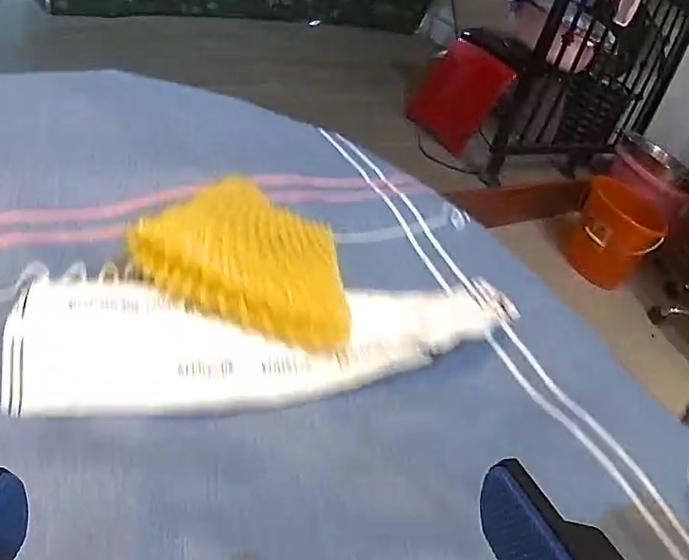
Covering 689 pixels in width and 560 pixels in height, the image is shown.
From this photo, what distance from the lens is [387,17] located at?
8.519ft

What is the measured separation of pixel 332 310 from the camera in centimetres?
25.2

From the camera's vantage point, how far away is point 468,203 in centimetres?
157.5

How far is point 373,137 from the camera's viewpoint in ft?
5.33

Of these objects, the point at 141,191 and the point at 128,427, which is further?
the point at 141,191

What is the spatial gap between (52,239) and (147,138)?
0.11 meters

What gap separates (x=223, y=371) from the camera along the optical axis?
22.4 cm

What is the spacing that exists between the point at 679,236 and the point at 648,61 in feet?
2.30

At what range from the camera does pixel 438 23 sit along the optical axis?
9.002 ft

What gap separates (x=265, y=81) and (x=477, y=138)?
2.212ft

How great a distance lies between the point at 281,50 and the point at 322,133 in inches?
69.45

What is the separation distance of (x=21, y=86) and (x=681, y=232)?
2.15 m

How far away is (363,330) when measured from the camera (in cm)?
26.0

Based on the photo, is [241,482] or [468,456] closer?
[241,482]

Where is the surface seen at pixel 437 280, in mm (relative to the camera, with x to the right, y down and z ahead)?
(51, 0, 314)

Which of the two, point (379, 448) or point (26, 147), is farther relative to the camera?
point (26, 147)

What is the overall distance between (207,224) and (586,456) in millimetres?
199

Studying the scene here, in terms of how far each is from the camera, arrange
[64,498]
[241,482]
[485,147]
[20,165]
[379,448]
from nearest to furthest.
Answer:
[64,498], [241,482], [379,448], [20,165], [485,147]

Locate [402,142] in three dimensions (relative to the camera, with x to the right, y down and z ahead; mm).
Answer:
(175, -397, 1657)

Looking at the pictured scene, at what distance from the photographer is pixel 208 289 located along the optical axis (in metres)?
0.23

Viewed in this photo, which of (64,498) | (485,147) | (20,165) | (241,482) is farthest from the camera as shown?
(485,147)

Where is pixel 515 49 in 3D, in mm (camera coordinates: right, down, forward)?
(523, -676, 1584)

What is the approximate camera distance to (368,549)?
0.18 metres
